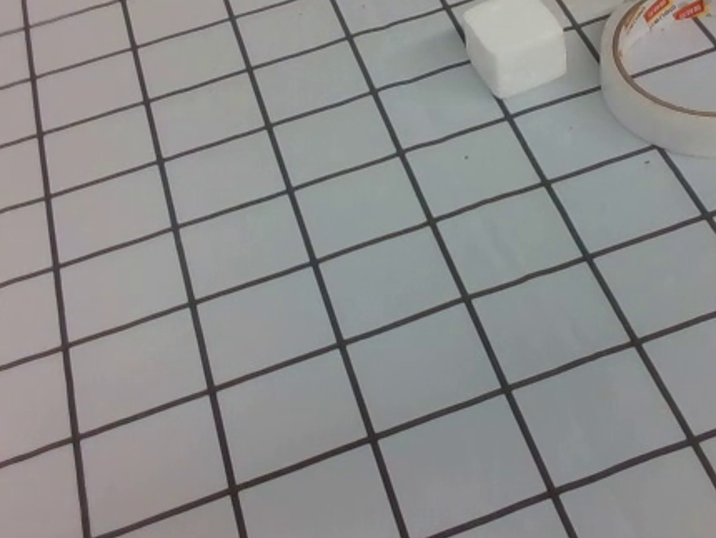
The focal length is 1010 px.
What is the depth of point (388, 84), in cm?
44.4
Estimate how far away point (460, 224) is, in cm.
39.0
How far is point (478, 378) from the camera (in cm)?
34.6
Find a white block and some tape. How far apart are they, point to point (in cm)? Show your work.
White block: pixel (515, 40), depth ≈ 41.3 cm
Tape: pixel (693, 132), depth ≈ 39.0 cm
Difference across the image ≈ 7.7 cm
Depth difference = 41.3 - 39.0 = 2.3 cm
Total distance = √(difference across the image² + depth difference²) = √(7.7² + 2.3²) = 8.0 cm
